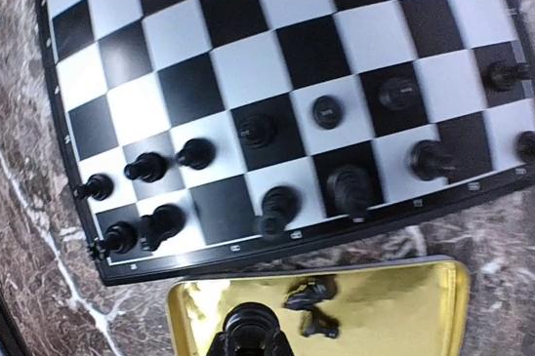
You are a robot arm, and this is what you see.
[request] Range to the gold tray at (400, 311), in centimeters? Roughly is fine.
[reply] The gold tray at (400, 311) sits about 17 centimeters away.
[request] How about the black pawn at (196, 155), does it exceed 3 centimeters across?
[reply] No.
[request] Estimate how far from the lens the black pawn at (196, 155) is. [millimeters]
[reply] 157 millimeters.
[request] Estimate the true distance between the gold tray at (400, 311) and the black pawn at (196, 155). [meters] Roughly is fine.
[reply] Approximately 0.15 meters.
